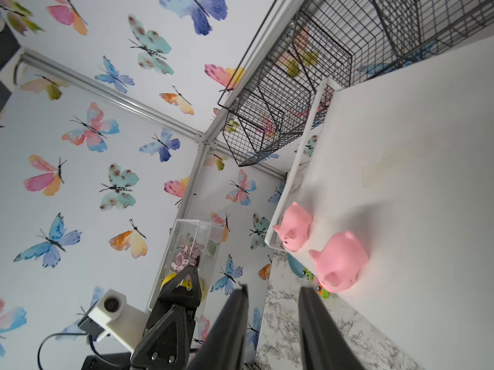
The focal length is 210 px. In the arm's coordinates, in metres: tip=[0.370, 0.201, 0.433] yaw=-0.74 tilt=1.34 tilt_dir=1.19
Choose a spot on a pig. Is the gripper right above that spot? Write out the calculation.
Pig: at (341, 260)
Spot straight below the gripper: (386, 322)
Error right in the picture ≈ -0.008 m
Error up in the picture ≈ 0.036 m
Picture right, in the arm's axes = (cos(yaw), sin(yaw)) = (cos(-0.74), sin(-0.74)) = (0.738, -0.674)
Picture up, in the arm's axes = (-sin(yaw), cos(yaw)) = (0.674, 0.738)
Move = error right * picture right + error up * picture up = -0.008 * (0.738, -0.674) + 0.036 * (0.674, 0.738) = (0.018, 0.032) m
Target = tip + move = (0.370, 0.201) + (0.018, 0.032) = (0.388, 0.233) m
Distance to move = sqrt(0.018^2 + 0.032^2) = 0.037 m
Lined up (within 0.02 m)? 0.037 >= 0.02, so no
